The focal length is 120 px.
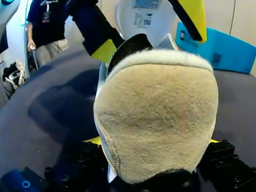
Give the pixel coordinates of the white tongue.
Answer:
(145, 11)

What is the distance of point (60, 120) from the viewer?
0.172m

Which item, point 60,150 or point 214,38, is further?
point 214,38

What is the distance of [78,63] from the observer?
1.203ft

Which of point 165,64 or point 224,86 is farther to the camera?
point 224,86

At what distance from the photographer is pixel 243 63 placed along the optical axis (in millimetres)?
283

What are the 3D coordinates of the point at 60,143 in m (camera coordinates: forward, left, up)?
(0.138, 0.100, -0.066)

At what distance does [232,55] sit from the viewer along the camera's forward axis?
0.274 m

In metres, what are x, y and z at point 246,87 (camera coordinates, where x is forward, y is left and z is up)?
(0.225, -0.376, 0.025)

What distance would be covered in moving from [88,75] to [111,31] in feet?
0.719

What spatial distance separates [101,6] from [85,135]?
6.512 feet

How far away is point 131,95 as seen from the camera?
4.8cm

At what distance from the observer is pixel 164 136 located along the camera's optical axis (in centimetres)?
5.0

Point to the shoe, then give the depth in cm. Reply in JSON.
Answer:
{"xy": [155, 111], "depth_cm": 4.7}

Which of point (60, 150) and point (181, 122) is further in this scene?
point (60, 150)

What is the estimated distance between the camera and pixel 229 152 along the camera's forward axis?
0.162 feet

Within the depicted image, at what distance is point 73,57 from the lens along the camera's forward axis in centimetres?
42.1

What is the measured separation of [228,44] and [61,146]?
0.507m

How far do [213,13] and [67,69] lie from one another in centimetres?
198.9
